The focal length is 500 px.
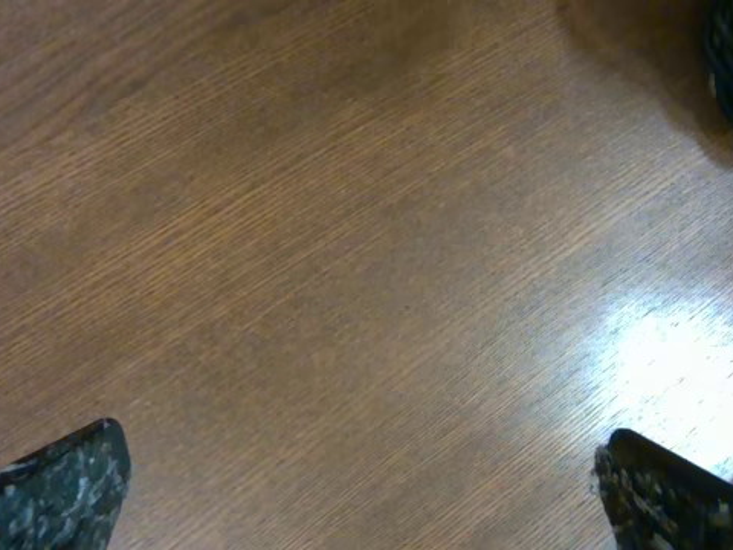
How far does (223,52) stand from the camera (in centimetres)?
22.0

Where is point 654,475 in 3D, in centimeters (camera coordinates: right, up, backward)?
(4.7, -3.3, -7.9)

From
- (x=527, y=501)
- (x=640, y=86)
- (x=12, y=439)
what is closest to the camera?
(x=12, y=439)

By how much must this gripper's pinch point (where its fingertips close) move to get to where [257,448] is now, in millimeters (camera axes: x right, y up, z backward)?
(-47, -40, -116)

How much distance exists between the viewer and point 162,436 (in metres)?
0.206

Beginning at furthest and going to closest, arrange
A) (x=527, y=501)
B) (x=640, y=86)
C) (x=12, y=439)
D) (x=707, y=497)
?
(x=640, y=86) → (x=527, y=501) → (x=12, y=439) → (x=707, y=497)

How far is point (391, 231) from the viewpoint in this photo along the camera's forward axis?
0.741 feet

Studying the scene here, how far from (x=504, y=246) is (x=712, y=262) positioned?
11.4 centimetres

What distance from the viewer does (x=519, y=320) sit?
0.232 meters

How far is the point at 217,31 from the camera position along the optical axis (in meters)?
0.221

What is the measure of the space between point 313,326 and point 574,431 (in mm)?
133

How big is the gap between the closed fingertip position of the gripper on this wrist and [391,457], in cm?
13.3

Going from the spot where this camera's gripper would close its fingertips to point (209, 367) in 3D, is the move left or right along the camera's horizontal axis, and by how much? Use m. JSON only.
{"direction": "left", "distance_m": 0.067}

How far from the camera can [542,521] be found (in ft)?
0.744

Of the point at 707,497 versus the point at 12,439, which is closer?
the point at 707,497

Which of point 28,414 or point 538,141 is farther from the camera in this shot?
point 538,141

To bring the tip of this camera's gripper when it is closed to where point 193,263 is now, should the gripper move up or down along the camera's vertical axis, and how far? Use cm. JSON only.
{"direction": "up", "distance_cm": 3.9}

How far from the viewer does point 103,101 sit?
0.694ft

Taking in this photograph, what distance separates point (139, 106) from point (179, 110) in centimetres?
1.6

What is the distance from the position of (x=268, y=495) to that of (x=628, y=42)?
280 millimetres

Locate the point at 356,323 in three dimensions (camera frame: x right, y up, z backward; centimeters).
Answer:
(-0.4, -2.1, -22.1)

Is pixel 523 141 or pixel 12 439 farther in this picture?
pixel 523 141

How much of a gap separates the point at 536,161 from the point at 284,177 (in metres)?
0.121

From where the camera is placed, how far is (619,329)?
0.239 metres

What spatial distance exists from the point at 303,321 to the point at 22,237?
11.9cm

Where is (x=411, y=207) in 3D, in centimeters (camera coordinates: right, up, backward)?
(2.1, 3.1, -22.8)

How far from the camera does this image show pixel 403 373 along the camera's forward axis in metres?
0.222
